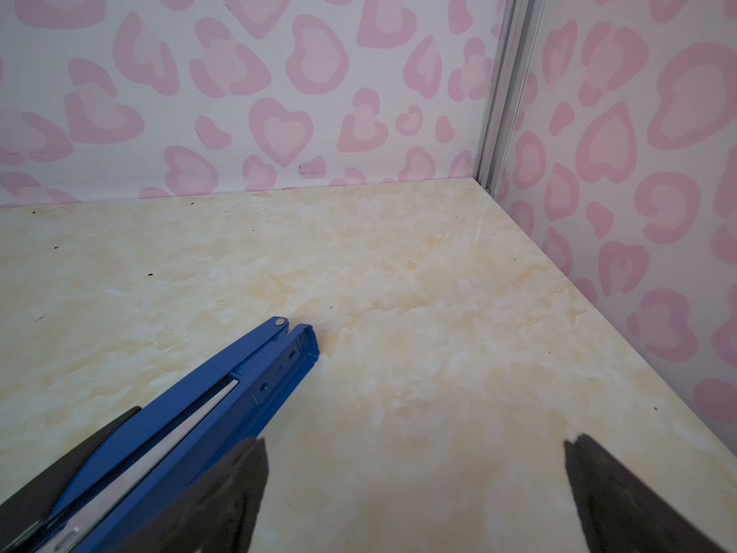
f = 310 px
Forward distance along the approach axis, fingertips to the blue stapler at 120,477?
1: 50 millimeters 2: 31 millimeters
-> 2: 31 millimeters
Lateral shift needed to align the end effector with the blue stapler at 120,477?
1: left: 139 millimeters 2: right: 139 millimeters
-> 1: left: 139 millimeters
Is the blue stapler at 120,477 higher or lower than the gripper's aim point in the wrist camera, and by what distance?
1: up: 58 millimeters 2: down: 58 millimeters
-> 2: down: 58 millimeters
